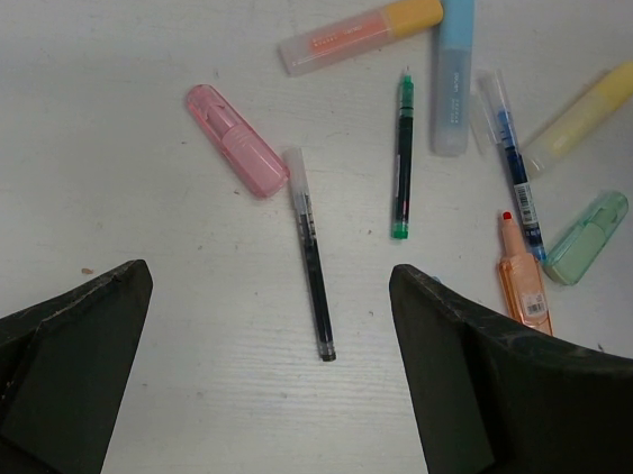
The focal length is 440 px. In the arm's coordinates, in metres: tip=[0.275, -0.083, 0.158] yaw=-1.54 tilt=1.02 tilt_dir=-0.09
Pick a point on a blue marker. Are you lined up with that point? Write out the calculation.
Blue marker: at (490, 83)
Going straight down, the gripper lands at: (235, 275)
Gap right in the picture ≈ 0.185 m
Gap up in the picture ≈ 0.143 m
Picture right, in the arm's axes = (cos(yaw), sin(yaw)) = (cos(-1.54), sin(-1.54)) = (0.031, -1.000)
Picture up, in the arm's axes = (-sin(yaw), cos(yaw)) = (1.000, 0.031)
Move = gap right × picture right + gap up × picture up = 0.185 × (0.031, -1.000) + 0.143 × (1.000, 0.031) = (0.149, -0.181) m
Target = tip + move = (0.275, -0.083) + (0.149, -0.181) = (0.424, -0.264) m
Distance to move = √(0.149² + (-0.181)²) = 0.234 m
Lined up (within 0.02 m)? 0.234 ≥ 0.02, so no
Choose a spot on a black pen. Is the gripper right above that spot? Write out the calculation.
Black pen: at (294, 156)
Going straight down, the gripper lands at: (235, 275)
Gap right in the picture ≈ 0.036 m
Gap up in the picture ≈ 0.079 m
Picture right, in the arm's axes = (cos(yaw), sin(yaw)) = (cos(-1.54), sin(-1.54)) = (0.031, -1.000)
Picture up, in the arm's axes = (-sin(yaw), cos(yaw)) = (1.000, 0.031)
Move = gap right × picture right + gap up × picture up = 0.036 × (0.031, -1.000) + 0.079 × (1.000, 0.031) = (0.080, -0.034) m
Target = tip + move = (0.275, -0.083) + (0.080, -0.034) = (0.355, -0.117) m
Distance to move = √(0.080² + (-0.034)²) = 0.087 m
Lined up (within 0.02 m)? 0.087 ≥ 0.02, so no
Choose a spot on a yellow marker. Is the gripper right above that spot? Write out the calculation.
Yellow marker: at (625, 79)
Going straight down, the gripper lands at: (235, 275)
Gap right in the picture ≈ 0.286 m
Gap up in the picture ≈ 0.148 m
Picture right, in the arm's axes = (cos(yaw), sin(yaw)) = (cos(-1.54), sin(-1.54)) = (0.031, -1.000)
Picture up, in the arm's axes = (-sin(yaw), cos(yaw)) = (1.000, 0.031)
Move = gap right × picture right + gap up × picture up = 0.286 × (0.031, -1.000) + 0.148 × (1.000, 0.031) = (0.157, -0.281) m
Target = tip + move = (0.275, -0.083) + (0.157, -0.281) = (0.432, -0.364) m
Distance to move = √(0.157² + (-0.281)²) = 0.322 m
Lined up (within 0.02 m)? 0.322 ≥ 0.02, so no
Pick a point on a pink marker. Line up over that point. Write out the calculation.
Pink marker: at (253, 160)
Going straight down, the gripper lands at: (235, 275)
Gap right in the picture ≈ 0.008 m
Gap up in the picture ≈ 0.073 m
Picture right, in the arm's axes = (cos(yaw), sin(yaw)) = (cos(-1.54), sin(-1.54)) = (0.031, -1.000)
Picture up, in the arm's axes = (-sin(yaw), cos(yaw)) = (1.000, 0.031)
Move = gap right × picture right + gap up × picture up = 0.008 × (0.031, -1.000) + 0.073 × (1.000, 0.031) = (0.073, -0.006) m
Target = tip + move = (0.275, -0.083) + (0.073, -0.006) = (0.348, -0.089) m
Distance to move = √(0.073² + (-0.006)²) = 0.073 m
Lined up before the move (within 0.02 m)? 0.073 ≥ 0.02, so no
